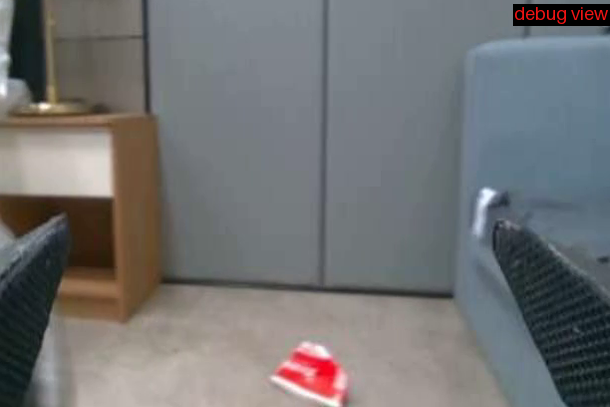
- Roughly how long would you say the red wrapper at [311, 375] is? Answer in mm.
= 146
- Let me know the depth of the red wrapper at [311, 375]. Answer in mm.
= 1033
